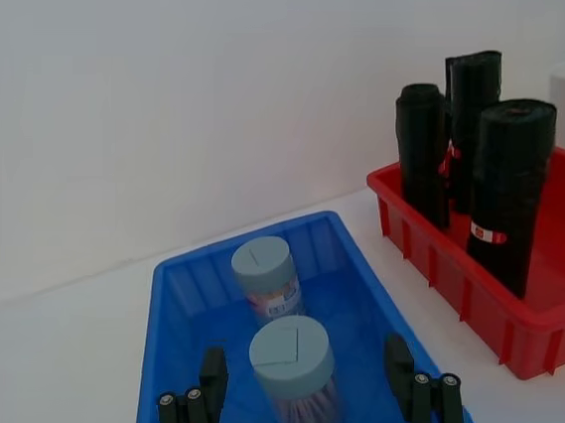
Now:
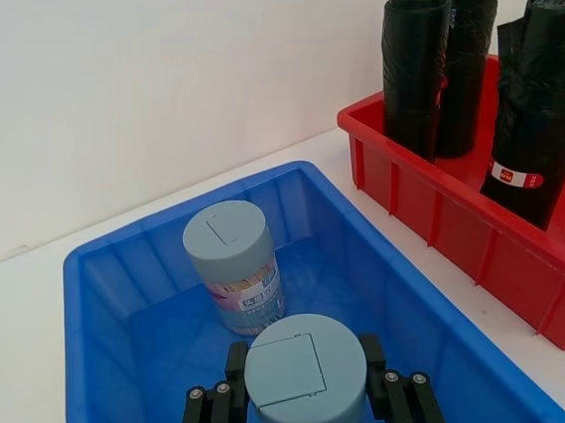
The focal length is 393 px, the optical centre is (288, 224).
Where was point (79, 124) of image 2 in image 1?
[176, 174]
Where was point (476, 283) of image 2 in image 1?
[460, 319]
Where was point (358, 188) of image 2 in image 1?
[384, 235]
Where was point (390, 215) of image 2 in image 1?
[404, 259]
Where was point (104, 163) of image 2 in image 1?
[190, 203]
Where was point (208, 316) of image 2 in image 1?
[248, 321]
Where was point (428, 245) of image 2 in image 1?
[430, 285]
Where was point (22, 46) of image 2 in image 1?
[146, 122]
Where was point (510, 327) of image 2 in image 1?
[482, 357]
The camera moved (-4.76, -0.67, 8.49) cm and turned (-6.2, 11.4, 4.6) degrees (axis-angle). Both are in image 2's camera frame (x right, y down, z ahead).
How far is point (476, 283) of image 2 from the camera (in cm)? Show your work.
Same point in image 1: (460, 319)
Lens distortion: small
With the camera's turn undone = (460, 319) rotated by (6.2, -11.4, -4.6) degrees = (376, 260)
Shift in x = 376 - 476 = -100 px
Pixels from centre = 376 - 288 = 88 px
Depth = (focal length × move right - pixels from centre × move ahead) / shift = (393 × (-4.76) - 88 × 8.49) / (-100) = (-1870.68 - 747.12) / (-100) = -2617.8 / (-100) = 26.2 cm
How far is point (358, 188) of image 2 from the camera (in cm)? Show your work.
Same point in image 1: (384, 235)
Lens distortion: small
With the camera's turn undone = (384, 235) rotated by (6.2, -11.4, -4.6) degrees = (303, 188)
Shift in x = 303 - 358 = -55 px
Pixels from centre = 303 - 288 = 15 px
Depth = (focal length × move right - pixels from centre × move ahead) / shift = (393 × (-4.76) - 15 × 8.49) / (-55) = (-1870.68 - 127.35) / (-55) = -1998.03 / (-55) = 36.3 cm
